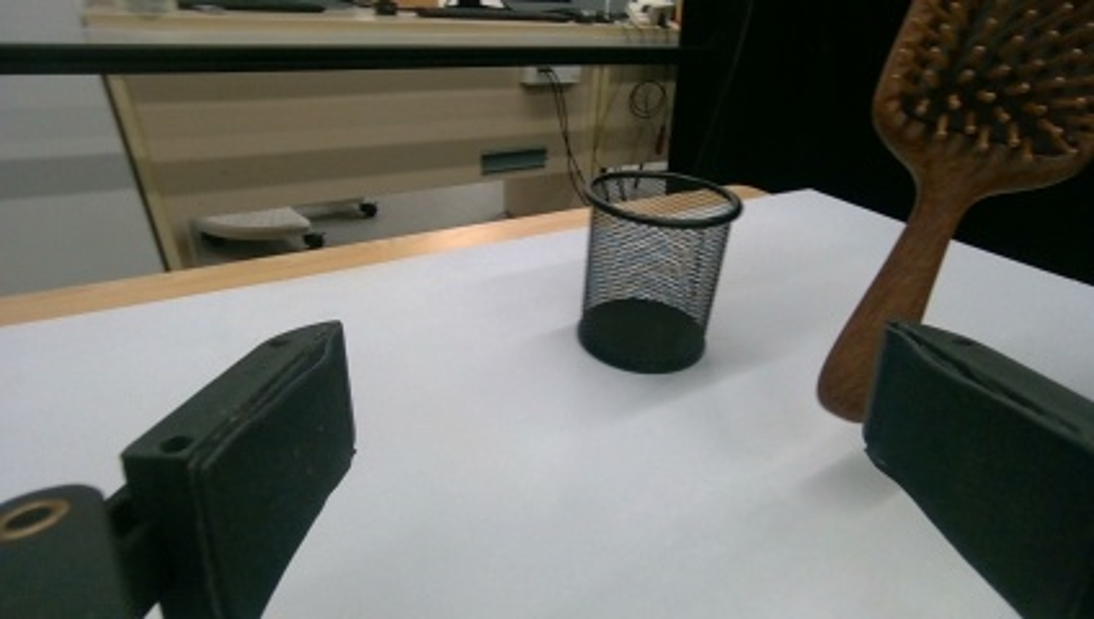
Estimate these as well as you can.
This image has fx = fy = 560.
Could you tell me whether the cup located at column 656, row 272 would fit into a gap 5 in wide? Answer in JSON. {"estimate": true}
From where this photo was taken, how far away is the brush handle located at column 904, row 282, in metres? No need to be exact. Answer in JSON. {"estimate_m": 0.23}
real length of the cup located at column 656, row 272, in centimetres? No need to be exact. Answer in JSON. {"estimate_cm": 12}
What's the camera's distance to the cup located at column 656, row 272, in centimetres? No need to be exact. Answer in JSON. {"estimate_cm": 30}
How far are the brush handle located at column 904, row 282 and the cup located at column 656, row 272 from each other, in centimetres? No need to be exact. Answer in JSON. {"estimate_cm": 12}
